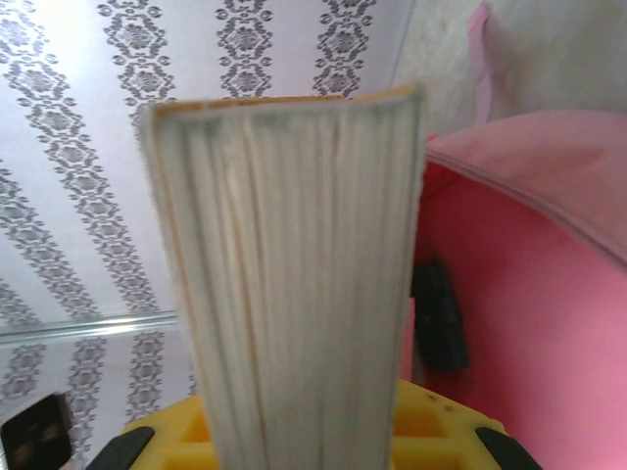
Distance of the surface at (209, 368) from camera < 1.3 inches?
no

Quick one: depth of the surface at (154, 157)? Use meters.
about 0.045 meters

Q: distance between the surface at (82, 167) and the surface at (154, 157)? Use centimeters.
about 67.5 centimeters

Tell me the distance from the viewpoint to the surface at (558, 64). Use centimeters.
about 26.9 centimeters

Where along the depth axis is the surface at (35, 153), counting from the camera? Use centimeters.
about 57.6 centimeters

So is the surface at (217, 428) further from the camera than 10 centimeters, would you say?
no

